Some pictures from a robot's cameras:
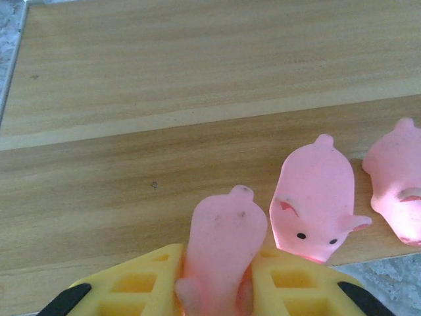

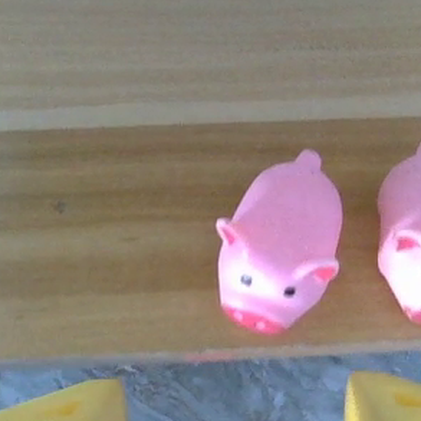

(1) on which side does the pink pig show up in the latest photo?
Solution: Right
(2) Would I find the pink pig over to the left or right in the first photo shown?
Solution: Right
